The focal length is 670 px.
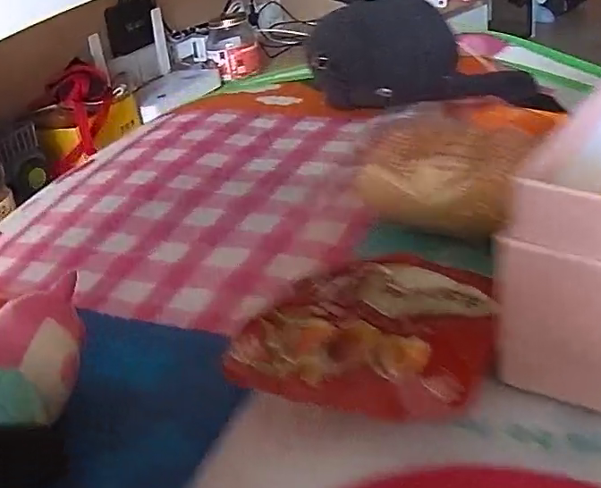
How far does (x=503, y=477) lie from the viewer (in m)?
0.161

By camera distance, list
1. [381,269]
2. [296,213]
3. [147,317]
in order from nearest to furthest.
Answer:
[381,269] < [147,317] < [296,213]

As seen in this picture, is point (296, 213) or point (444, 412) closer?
point (444, 412)

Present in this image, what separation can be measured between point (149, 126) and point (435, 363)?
0.328 meters

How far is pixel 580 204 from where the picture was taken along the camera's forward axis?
0.483 feet

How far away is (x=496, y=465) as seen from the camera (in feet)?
0.541

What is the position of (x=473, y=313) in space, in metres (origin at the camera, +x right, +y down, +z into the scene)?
(0.052, 0.021, 0.196)

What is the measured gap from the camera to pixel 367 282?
0.217 meters

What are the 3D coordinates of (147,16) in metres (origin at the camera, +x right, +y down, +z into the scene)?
(-0.358, -0.512, 1.411)

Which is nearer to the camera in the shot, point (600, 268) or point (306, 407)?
point (600, 268)

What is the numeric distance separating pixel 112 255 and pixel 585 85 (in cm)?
30.7

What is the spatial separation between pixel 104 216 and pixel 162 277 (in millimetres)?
76

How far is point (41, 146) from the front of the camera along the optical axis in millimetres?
1164

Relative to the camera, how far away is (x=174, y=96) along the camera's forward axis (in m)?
1.328

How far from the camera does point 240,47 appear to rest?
4.699 ft

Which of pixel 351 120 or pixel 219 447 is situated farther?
pixel 351 120

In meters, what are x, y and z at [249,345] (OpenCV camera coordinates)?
(-0.016, 0.030, 0.199)

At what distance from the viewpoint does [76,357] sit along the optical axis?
209 millimetres

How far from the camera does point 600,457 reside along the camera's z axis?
0.159 m

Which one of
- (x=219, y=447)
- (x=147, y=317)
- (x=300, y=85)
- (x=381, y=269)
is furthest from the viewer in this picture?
(x=300, y=85)

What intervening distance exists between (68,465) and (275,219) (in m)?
0.145

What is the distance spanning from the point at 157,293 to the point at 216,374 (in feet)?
0.204

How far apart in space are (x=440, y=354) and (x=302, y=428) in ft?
0.153
